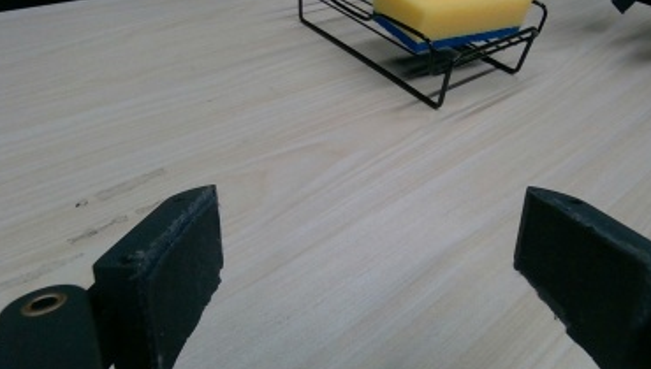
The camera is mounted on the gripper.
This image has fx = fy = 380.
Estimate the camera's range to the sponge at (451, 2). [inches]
11.0 inches

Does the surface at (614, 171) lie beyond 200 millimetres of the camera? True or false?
true

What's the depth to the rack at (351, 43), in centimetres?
37.2 centimetres

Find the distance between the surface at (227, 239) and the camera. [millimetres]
207 millimetres

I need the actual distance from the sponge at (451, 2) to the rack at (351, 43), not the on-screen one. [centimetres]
11.5 centimetres

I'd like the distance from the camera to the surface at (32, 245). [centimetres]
20.1 centimetres

